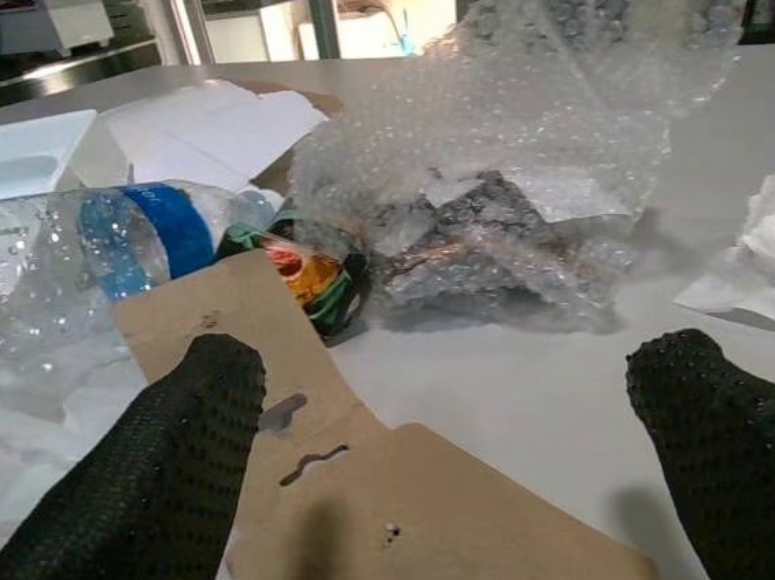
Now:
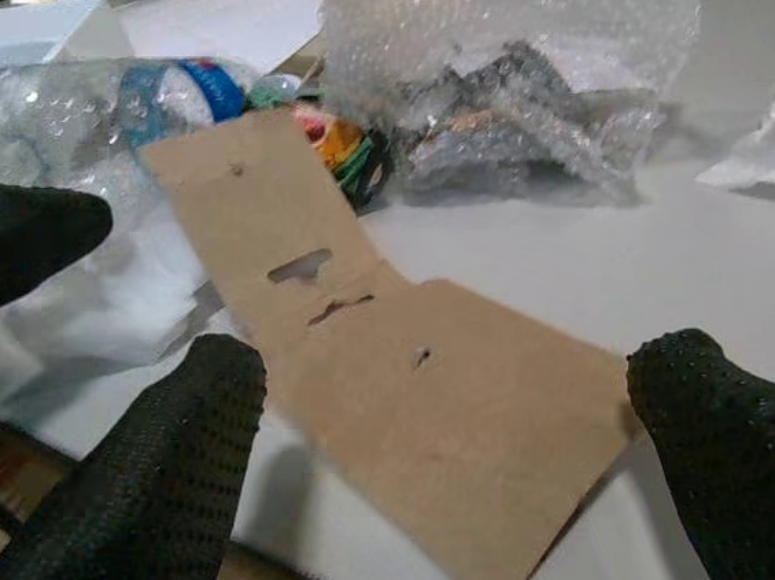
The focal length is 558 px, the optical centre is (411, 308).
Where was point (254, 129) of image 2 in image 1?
[229, 275]
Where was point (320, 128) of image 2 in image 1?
[297, 261]
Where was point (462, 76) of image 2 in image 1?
[437, 207]
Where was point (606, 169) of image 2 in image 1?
[583, 299]
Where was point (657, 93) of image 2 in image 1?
[631, 217]
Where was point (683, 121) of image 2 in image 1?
[661, 228]
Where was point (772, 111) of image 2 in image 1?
[744, 233]
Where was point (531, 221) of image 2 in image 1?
[509, 353]
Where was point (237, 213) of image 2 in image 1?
hidden
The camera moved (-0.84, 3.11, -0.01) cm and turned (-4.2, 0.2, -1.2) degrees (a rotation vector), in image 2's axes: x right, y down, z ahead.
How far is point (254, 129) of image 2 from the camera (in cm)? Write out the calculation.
In image 1: (229, 275)
Lens distortion: small
Corrected for the turn = (229, 275) rotated by (4.2, -0.2, 1.2) degrees = (227, 230)
Parallax in y = 230 - 129 = 101 px
Pixels from centre = 230 - 308 = -78 px
Depth = (focal length · move down - pixels from centre · move ahead) / parallax = (558 · 3.11 - (-78) · (-0.01)) / 101 = (1735.38 - 0.78) / 101 = 1734.6 / 101 = 17.2 cm
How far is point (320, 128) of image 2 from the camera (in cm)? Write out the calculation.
In image 1: (297, 261)
Lens distortion: small
Corrected for the turn = (297, 261) rotated by (4.2, -0.2, 1.2) degrees = (295, 217)
Parallax in y = 217 - 128 = 89 px
Pixels from centre = 217 - 308 = -91 px
Depth = (focal length · move down - pixels from centre · move ahead) / parallax = (558 · 3.11 - (-91) · (-0.01)) / 89 = (1735.38 - 0.91) / 89 = 1734.47 / 89 = 19.5 cm
